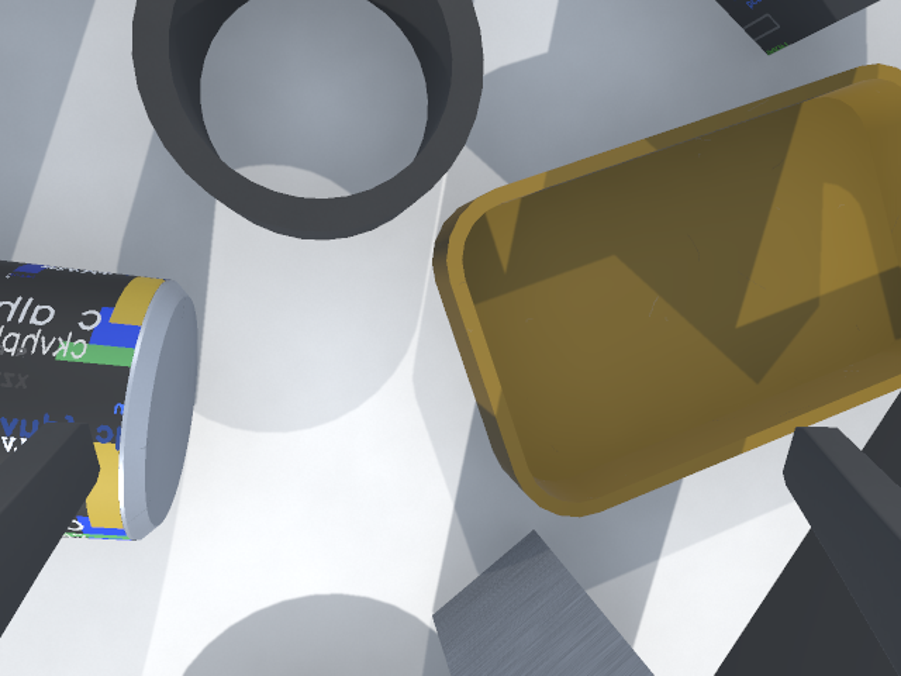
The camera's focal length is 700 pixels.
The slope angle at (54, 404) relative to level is 11°.
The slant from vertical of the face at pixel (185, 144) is 90°.
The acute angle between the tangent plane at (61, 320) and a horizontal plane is 41°.
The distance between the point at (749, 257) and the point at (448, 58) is 0.140 m.
